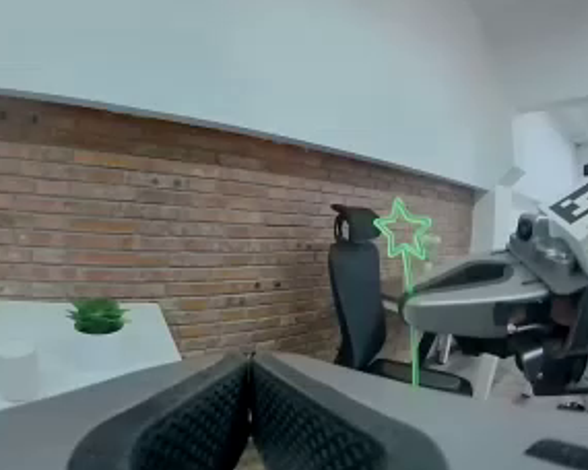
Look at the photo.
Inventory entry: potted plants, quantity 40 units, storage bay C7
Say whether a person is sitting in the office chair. No, it is empty.
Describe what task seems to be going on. No clear task is visible; the gripper's fingers are closed, with another robot arm or gripper nearby.
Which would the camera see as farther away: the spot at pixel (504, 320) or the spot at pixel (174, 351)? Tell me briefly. My answer is the spot at pixel (174, 351).
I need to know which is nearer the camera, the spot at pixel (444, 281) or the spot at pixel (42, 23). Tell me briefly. The spot at pixel (444, 281), it seems.
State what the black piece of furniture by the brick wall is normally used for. It is normally used for sitting on, such as at a desk.
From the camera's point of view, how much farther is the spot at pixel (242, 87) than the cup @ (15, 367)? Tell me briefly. About 68.9 centimeters further away.
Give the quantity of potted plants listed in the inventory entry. 40 units
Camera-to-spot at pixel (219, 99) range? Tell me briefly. I'd say 103.4 centimeters.
